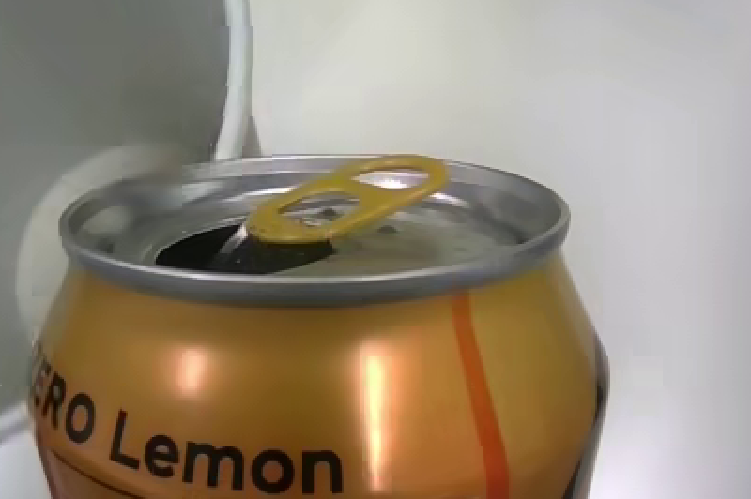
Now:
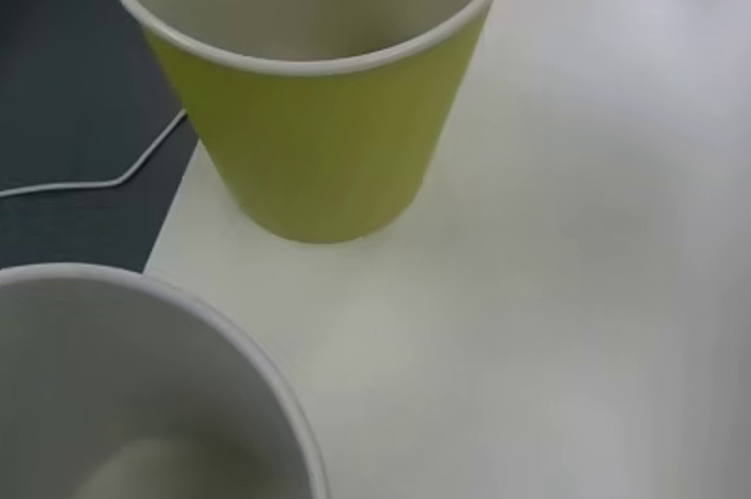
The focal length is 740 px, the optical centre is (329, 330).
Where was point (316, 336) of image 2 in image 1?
[322, 38]
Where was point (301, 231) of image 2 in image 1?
out of view
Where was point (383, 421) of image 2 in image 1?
[394, 135]
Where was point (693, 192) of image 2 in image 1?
out of view
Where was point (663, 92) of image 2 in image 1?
out of view
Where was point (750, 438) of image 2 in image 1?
out of view
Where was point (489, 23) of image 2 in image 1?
out of view
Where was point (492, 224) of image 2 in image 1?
out of view
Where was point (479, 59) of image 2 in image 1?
out of view
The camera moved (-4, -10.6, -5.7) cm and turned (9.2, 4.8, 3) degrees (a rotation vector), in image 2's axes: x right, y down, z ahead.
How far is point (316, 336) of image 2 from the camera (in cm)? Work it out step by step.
In image 1: (322, 38)
Lens distortion: small
Without the rotation = (322, 38) rotated by (-9.2, -4.8, -3) degrees = (250, 169)
Shift in y = 169 − 336 = -167 px
Pixels from centre = 169 − 330 = -161 px
Depth = (focal length × move down − pixels from centre × move ahead) ÷ shift = (740 × (-10.6) − (-161) × (-5.7)) ÷ (-167) = (-7844 − 917.7) ÷ (-167) = -8761.7 ÷ (-167) = 52.5 cm
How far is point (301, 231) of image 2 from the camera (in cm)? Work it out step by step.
In image 1: out of view, so can't triangulate
Depth by eye ≈ 51.4 cm
